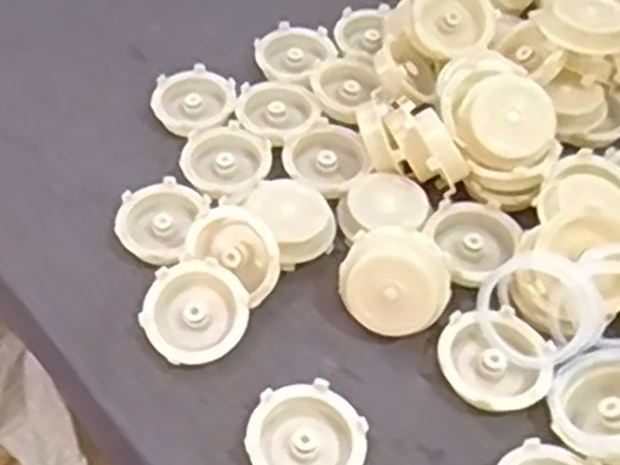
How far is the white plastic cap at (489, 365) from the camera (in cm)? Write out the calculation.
Edge pixels: (436, 347), (551, 347)
Real span: about 6.2 cm
Span in the image = 551 - 436 = 115 px
Focal length: about 830 px
Distance = focal length * real span / span in the image = 830 * 6.2 / 115 = 44.7 cm
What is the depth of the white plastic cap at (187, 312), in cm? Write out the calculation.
Edge pixels: (138, 314), (249, 314)
Real span: about 6.3 cm
Span in the image = 249 - 138 = 111 px
Distance = focal length * real span / span in the image = 830 * 6.3 / 111 = 47.1 cm
